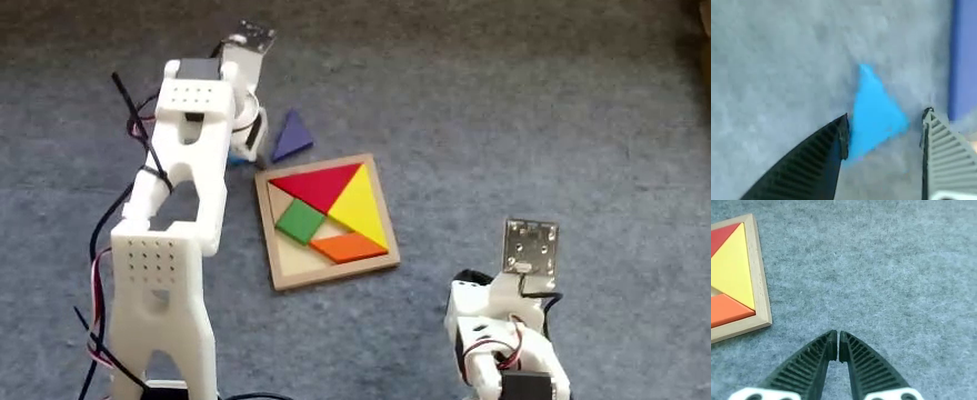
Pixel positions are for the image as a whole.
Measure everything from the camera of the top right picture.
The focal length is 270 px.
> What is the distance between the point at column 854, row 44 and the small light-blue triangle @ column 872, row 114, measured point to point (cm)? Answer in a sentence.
In the real scene, the point at column 854, row 44 and the small light-blue triangle @ column 872, row 114 are separated by 3.3 centimetres, point to point.
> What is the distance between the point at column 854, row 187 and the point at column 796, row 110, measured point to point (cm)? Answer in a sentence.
In the real scene, the point at column 854, row 187 and the point at column 796, row 110 are separated by 5.1 centimetres, point to point.
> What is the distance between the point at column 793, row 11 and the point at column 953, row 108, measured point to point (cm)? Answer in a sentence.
In the real scene, the point at column 793, row 11 and the point at column 953, row 108 are separated by 8.1 centimetres, point to point.
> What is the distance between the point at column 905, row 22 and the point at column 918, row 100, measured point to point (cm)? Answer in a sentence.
In the real scene, the point at column 905, row 22 and the point at column 918, row 100 are separated by 3.5 centimetres, point to point.
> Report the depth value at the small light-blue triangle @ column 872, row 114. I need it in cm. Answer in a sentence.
The small light-blue triangle @ column 872, row 114 appears at a camera distance of 12.5 centimetres.
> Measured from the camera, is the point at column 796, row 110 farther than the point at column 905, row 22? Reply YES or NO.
YES
